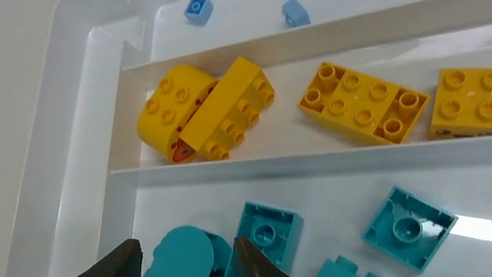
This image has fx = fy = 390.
gripper approach offset of the small blue lego at (200, 9):
9 inches
gap fingertips the light blue lego at (408, 228):
5 inches
